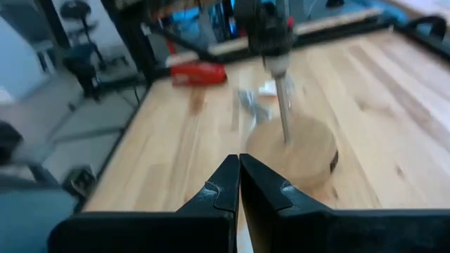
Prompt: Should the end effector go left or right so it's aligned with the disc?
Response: right

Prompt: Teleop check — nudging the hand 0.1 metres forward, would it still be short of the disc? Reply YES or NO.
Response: YES

